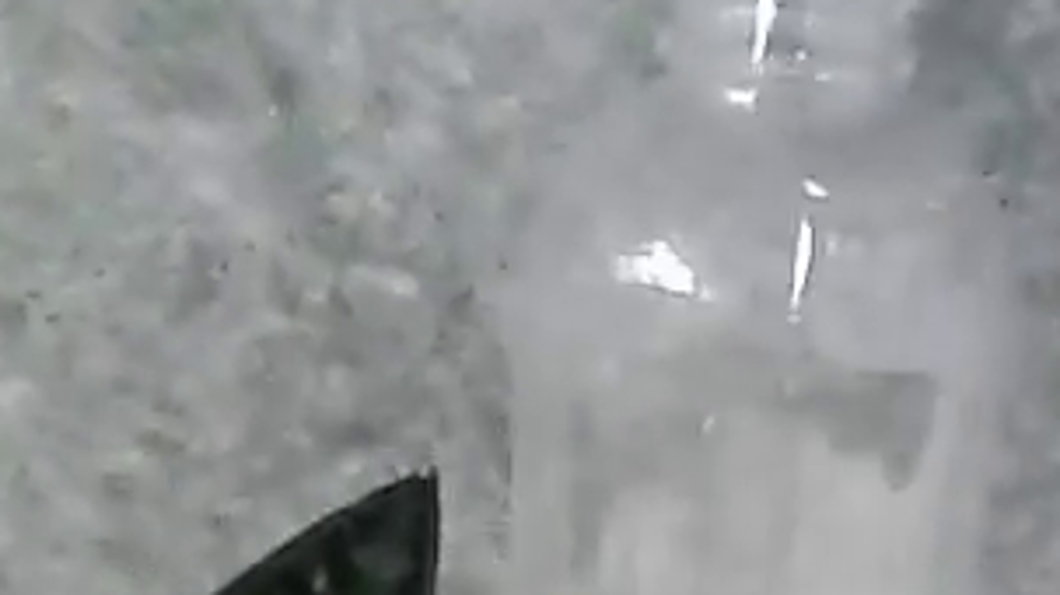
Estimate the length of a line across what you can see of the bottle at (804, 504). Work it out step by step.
Physical span ≈ 5.0 cm
Opposite edges: (512, 504), (981, 504)
Apparent span = 981 − 512 = 469 px
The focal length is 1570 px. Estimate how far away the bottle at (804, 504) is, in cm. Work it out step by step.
Depth = focal length × physical span ÷ apparent span = 1570 × 5.0 ÷ 469 = 16.7 cm
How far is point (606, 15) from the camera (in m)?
0.147
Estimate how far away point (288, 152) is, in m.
0.153
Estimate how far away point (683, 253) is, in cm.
15.6
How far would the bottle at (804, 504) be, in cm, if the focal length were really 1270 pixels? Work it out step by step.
Depth = focal length × physical span ÷ apparent span = 1270 × 5.0 ÷ 469 = 13.5 cm
